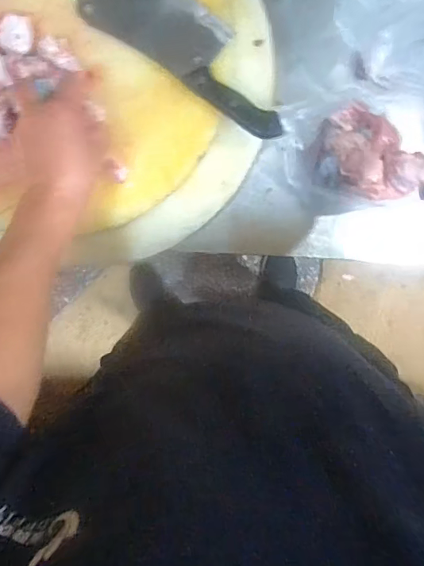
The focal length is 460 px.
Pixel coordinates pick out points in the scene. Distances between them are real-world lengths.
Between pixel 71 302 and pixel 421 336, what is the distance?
106.5 cm

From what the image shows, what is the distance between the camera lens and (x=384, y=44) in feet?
1.921

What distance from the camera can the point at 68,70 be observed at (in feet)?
1.618

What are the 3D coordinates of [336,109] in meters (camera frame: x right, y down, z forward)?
(0.164, -0.233, 0.624)

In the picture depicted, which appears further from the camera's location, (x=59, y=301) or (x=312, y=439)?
(x=59, y=301)

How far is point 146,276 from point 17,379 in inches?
40.54

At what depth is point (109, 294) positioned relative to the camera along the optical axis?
1.413 metres

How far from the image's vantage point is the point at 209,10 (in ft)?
1.656

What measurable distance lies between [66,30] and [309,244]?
0.434 metres

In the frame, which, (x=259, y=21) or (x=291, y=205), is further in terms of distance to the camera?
(x=291, y=205)

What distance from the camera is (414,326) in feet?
4.685

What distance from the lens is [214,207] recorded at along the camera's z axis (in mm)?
571

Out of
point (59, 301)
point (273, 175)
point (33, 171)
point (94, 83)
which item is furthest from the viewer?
point (59, 301)

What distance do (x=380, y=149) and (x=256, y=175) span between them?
0.169m

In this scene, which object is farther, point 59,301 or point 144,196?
point 59,301

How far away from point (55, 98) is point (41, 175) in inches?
3.17

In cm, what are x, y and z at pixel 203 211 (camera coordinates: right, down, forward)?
(-1.2, -9.1, 57.3)

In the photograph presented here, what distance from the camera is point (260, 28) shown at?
0.542 metres

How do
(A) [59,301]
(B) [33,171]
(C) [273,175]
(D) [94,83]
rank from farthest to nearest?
(A) [59,301] > (C) [273,175] > (D) [94,83] > (B) [33,171]

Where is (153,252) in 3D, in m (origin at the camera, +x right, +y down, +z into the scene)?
(-0.074, -0.040, 0.566)

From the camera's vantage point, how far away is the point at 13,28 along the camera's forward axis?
0.486m

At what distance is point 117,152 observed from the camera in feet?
1.729

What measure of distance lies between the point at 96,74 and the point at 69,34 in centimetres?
6.7
